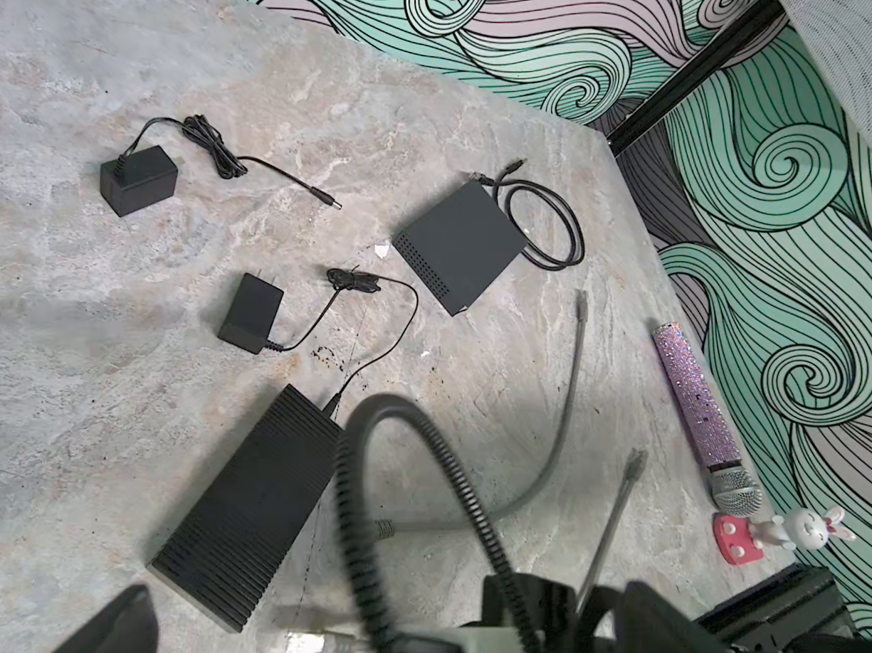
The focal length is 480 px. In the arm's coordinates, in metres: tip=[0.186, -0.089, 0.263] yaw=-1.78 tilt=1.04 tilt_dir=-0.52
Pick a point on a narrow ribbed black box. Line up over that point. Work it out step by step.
Narrow ribbed black box: at (255, 503)
Where the gripper would land: (190, 611)
Error right in the picture ≈ 0.029 m
Error up in the picture ≈ 0.058 m
Picture right, in the arm's axes = (cos(yaw), sin(yaw)) = (cos(-1.78), sin(-1.78)) = (-0.208, -0.978)
Picture up, in the arm's axes = (-sin(yaw), cos(yaw)) = (0.978, -0.208)
Move = error right × picture right + error up × picture up = 0.029 × (-0.208, -0.978) + 0.058 × (0.978, -0.208) = (0.051, -0.040) m
Target = tip + move = (0.186, -0.089) + (0.051, -0.040) = (0.237, -0.129) m
Length of the move = √(0.051² + (-0.040)²) = 0.065 m
Lined up before the move (within 0.02 m)? 0.065 ≥ 0.02, so no
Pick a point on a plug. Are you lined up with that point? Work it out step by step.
Plug: at (304, 644)
Where the gripper would land: (190, 611)
Error right in the picture ≈ 0.078 m
Error up in the picture ≈ -0.019 m
Picture right, in the arm's axes = (cos(yaw), sin(yaw)) = (cos(-1.78), sin(-1.78)) = (-0.208, -0.978)
Picture up, in the arm's axes = (-sin(yaw), cos(yaw)) = (0.978, -0.208)
Move = error right × picture right + error up × picture up = 0.078 × (-0.208, -0.978) + (-0.019) × (0.978, -0.208) = (-0.035, -0.072) m
Target = tip + move = (0.186, -0.089) + (-0.035, -0.072) = (0.151, -0.161) m
Length of the move = √((-0.035)² + (-0.072)²) = 0.080 m
Lined up (within 0.02 m)? 0.080 ≥ 0.02, so no
